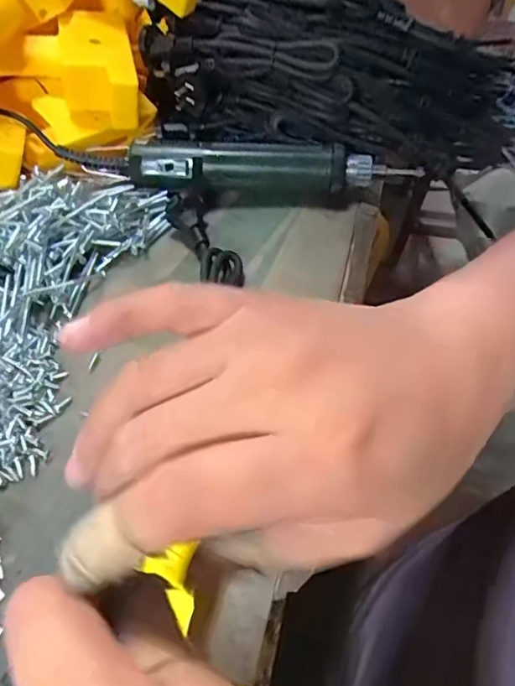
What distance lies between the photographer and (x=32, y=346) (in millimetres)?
391

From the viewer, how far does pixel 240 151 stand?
485 millimetres

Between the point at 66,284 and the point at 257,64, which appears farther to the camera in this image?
the point at 257,64

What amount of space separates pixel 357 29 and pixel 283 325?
0.574m

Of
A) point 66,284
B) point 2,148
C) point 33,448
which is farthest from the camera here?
point 2,148

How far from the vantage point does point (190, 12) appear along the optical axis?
0.531 meters

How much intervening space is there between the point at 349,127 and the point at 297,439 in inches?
18.48

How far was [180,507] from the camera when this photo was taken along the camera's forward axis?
126 millimetres

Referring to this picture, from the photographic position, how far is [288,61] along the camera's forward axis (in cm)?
51.2

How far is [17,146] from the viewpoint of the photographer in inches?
18.82

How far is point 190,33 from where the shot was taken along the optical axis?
547mm

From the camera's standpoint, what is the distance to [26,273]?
420 millimetres

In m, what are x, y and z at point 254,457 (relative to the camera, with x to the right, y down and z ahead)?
(-0.001, 0.028, 0.133)

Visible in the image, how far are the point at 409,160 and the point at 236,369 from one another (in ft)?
1.542

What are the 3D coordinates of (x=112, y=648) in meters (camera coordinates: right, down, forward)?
(-0.035, 0.074, 0.129)

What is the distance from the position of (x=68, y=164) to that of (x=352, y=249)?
0.895 feet

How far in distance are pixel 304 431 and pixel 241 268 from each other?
1.024 ft

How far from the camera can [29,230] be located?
0.417 m

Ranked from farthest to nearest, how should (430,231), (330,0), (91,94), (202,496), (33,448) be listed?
1. (430,231)
2. (330,0)
3. (91,94)
4. (33,448)
5. (202,496)

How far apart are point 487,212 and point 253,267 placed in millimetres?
767

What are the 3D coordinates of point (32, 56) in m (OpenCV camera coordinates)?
(-0.223, -0.284, 0.532)

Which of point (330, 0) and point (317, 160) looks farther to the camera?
point (330, 0)

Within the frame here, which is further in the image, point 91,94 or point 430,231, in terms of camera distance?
point 430,231
